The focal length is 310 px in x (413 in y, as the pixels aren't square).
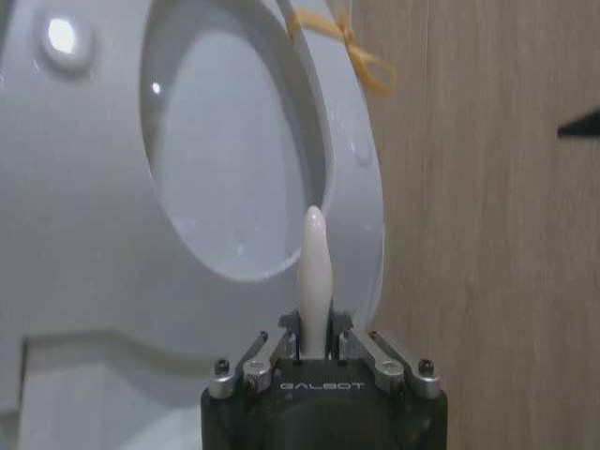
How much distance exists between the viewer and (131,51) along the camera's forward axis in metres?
0.26

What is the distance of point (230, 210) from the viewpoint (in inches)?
14.29

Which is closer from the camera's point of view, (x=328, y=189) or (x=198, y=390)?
(x=198, y=390)

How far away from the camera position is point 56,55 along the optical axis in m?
0.22

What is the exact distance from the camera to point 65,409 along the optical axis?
0.728ft

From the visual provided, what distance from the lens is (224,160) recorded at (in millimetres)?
370

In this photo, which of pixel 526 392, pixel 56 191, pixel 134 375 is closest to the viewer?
pixel 56 191

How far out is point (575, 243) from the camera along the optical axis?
486mm

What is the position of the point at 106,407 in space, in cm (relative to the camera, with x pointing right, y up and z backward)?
(-15.4, -10.6, -23.8)

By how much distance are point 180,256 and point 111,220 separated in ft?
0.18

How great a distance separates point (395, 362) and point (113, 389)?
228 millimetres

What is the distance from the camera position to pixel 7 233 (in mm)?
199

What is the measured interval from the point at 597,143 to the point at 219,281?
59.6 cm

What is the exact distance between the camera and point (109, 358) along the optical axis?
238mm

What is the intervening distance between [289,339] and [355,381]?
52 mm

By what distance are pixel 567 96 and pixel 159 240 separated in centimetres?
65.1

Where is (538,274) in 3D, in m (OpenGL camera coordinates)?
(0.417, -0.060, -0.524)

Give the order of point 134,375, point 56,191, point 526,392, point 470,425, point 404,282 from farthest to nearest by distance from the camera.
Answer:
point 404,282 > point 470,425 > point 526,392 > point 134,375 > point 56,191

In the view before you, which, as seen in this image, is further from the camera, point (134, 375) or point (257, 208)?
point (257, 208)

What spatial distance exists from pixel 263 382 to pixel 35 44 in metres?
0.25

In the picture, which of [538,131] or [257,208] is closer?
[257,208]

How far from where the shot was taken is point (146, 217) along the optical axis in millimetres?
243

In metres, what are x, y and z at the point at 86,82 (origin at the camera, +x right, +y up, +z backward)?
(-0.162, 0.083, -0.227)
